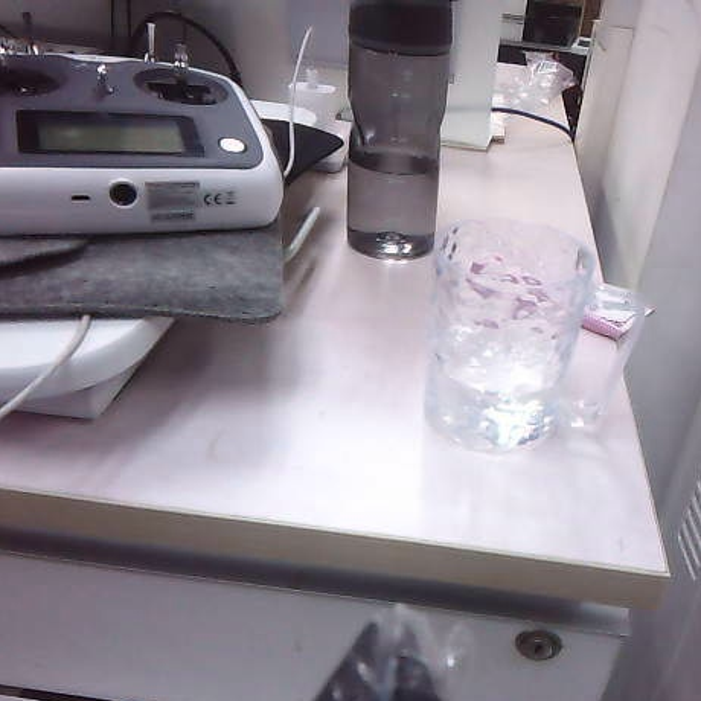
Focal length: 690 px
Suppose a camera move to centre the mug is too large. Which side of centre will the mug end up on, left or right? left
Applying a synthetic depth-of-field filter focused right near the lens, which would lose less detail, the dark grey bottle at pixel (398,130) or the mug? the mug
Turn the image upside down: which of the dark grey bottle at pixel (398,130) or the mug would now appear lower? the dark grey bottle
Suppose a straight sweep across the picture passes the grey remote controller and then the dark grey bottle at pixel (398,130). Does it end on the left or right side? right
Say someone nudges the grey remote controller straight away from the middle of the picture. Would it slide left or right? left
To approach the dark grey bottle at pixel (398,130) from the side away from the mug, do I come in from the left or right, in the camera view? left
